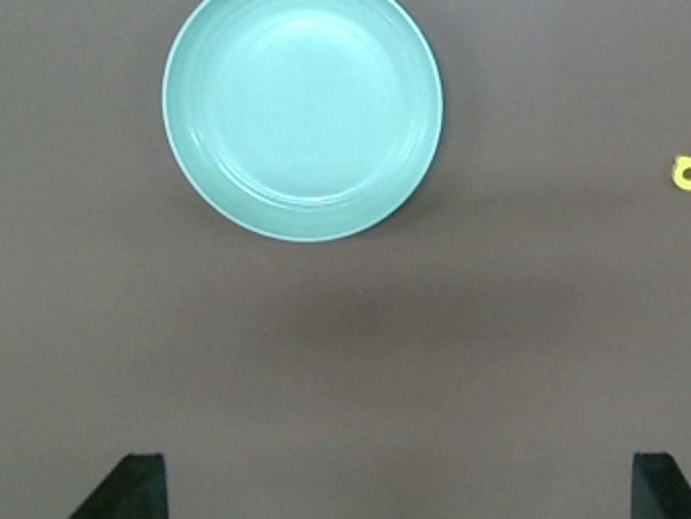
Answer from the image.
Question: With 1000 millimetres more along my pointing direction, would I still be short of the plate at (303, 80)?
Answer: No

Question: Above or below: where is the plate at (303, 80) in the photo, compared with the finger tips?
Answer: Above

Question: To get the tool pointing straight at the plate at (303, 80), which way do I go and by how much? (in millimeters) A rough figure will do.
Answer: Left 98 millimetres; up 92 millimetres

